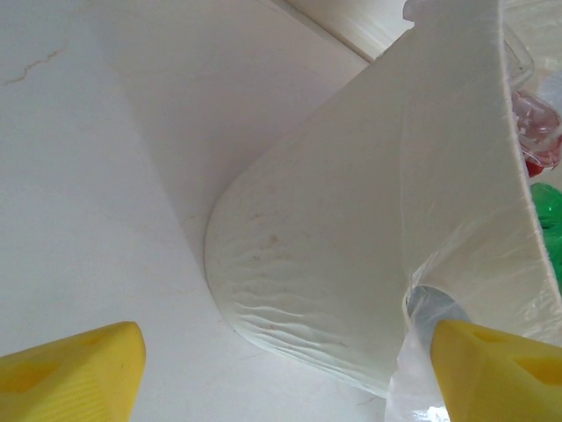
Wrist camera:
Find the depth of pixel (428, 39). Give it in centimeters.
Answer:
~13.3 cm.
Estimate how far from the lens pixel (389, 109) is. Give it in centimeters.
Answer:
~14.4 cm.
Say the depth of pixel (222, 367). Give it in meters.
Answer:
~0.335 m.
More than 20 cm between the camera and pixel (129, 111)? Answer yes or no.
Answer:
Yes.
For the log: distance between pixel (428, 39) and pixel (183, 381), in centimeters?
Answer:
~32.2 cm.
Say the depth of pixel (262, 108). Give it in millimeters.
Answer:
~426 mm.
